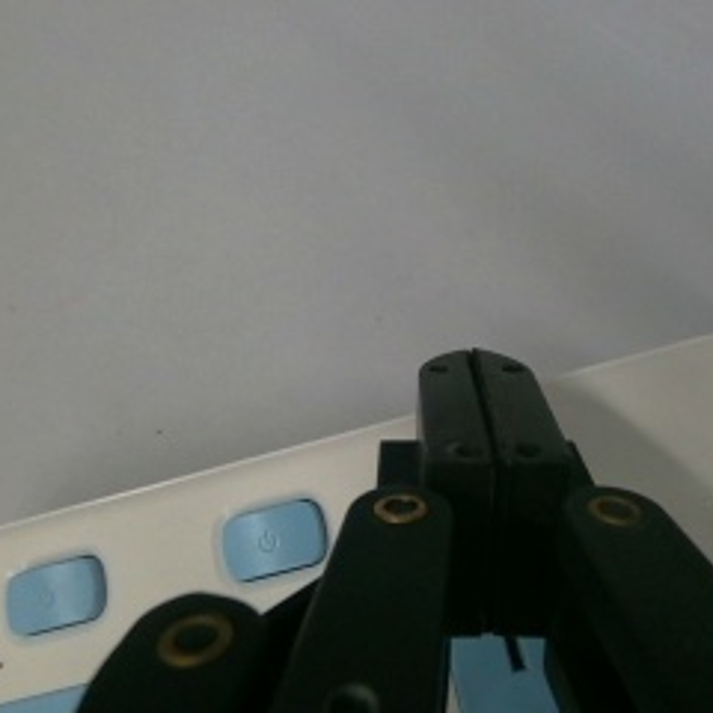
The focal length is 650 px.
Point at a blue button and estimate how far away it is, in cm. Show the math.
Pixel: (274, 536)
Edge pixels: (223, 552), (324, 528)
Apparent size = sqrt((324 - 223)^2 + (552 - 528)^2) = 104 px
Real size: about 1.8 cm
Distance = focal length * real size / apparent size = 650 * 1.8 / 104 = 11.2 cm
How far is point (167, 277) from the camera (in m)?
0.161
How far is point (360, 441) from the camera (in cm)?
11.3
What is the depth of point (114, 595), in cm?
11.4
